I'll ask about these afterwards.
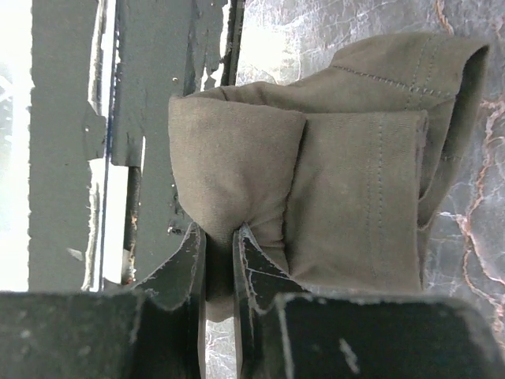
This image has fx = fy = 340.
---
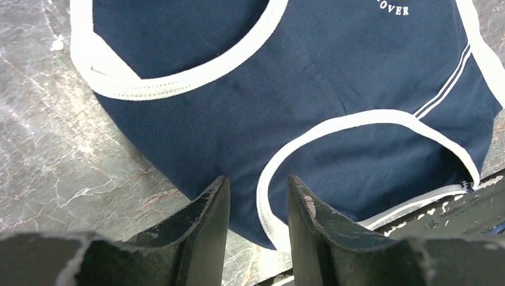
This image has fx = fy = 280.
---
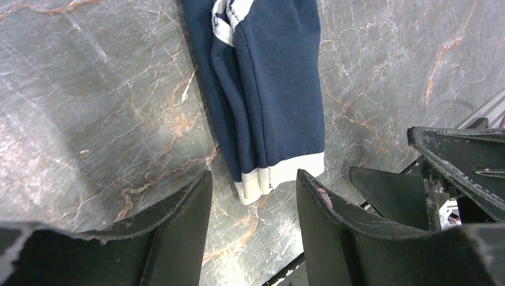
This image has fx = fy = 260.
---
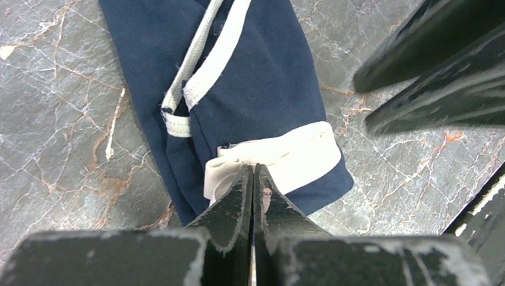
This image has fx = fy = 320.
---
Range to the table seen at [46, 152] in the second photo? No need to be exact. 12 cm
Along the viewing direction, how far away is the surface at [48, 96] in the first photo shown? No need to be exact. 18 cm
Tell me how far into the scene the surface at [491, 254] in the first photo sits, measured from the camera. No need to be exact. 15 cm
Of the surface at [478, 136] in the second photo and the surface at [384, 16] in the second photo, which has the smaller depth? the surface at [384, 16] in the second photo
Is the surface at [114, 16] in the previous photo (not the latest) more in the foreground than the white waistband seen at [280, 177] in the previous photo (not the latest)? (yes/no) yes
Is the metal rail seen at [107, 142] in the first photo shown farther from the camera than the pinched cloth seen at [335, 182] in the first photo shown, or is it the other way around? the metal rail
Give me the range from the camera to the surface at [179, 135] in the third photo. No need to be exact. 15 cm
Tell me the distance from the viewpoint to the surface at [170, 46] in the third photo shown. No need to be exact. 14 cm
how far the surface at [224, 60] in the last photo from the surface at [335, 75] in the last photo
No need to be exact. 7 cm
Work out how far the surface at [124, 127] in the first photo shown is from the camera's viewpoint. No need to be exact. 18 cm
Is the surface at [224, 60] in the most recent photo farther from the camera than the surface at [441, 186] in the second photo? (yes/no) no
